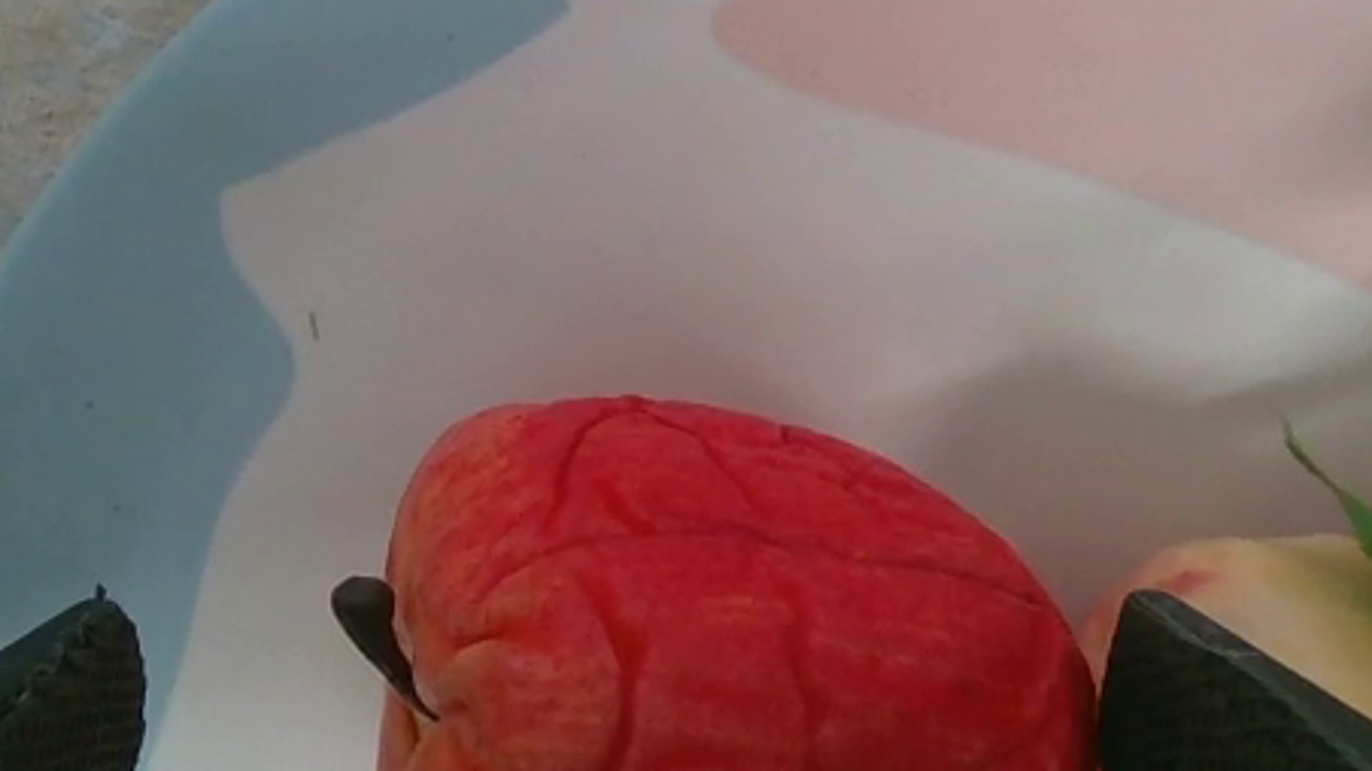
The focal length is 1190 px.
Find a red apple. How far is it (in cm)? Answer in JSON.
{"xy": [717, 684], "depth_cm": 8.0}
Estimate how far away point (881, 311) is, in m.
0.134
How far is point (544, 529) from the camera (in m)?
0.090
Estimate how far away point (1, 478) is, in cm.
13.2
